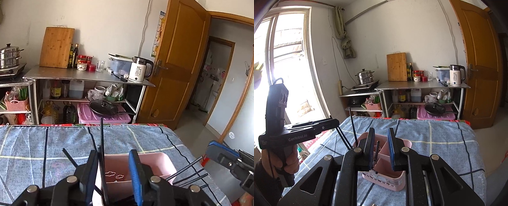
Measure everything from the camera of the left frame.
How much distance separates the camera from the point at [75, 9] in metres? -> 1.1 m
What depth would a depth sensor at the camera report for the table @ [27, 144] in metres? -> 0.3 m
Does the pink utensil holder @ [121, 193] appear deeper in the image than the wooden door @ [175, 57]? (Y/N) -> N
The point at [178, 117] or the point at [104, 76], farther from camera? -> The point at [178, 117]
If I'm looking through this camera, how far away is the point at [101, 63] in metres? -> 1.4 m
Please give distance of the pink utensil holder @ [121, 193] from the table @ [27, 144]. Measure in metres. -> 0.3 m
